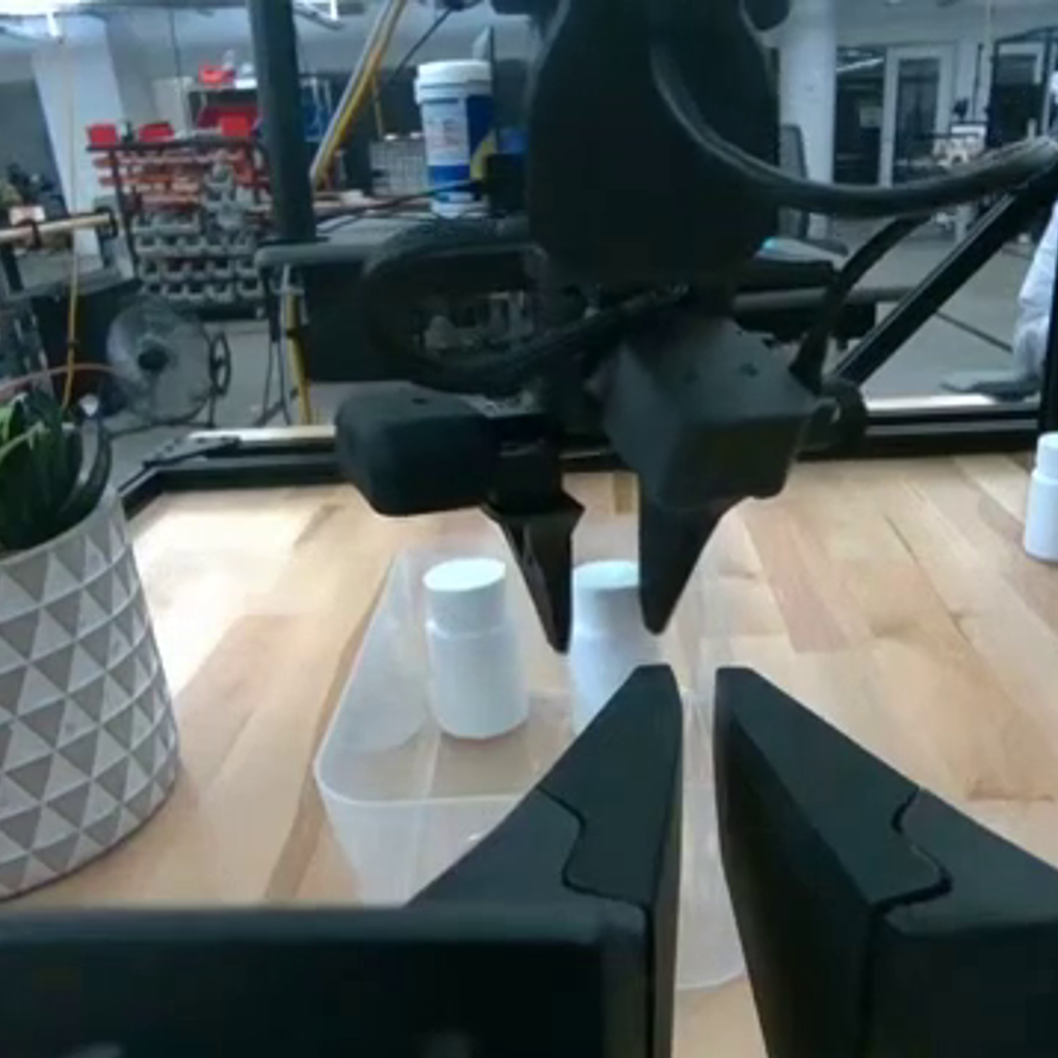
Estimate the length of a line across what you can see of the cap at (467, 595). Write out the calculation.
Real span ≈ 3.3 cm
Edges: (427, 595), (503, 595)
Span in pixels = 503 − 427 = 76 px
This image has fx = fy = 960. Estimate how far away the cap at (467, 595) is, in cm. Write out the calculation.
Depth = focal length × real span ÷ span in pixels = 960 × 3.3 ÷ 76 = 41.7 cm
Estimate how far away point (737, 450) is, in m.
0.272
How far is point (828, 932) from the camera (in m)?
0.066
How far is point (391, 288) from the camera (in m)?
0.291
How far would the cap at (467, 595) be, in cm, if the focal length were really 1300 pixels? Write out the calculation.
Depth = focal length × real span ÷ span in pixels = 1300 × 3.3 ÷ 76 = 56.4 cm
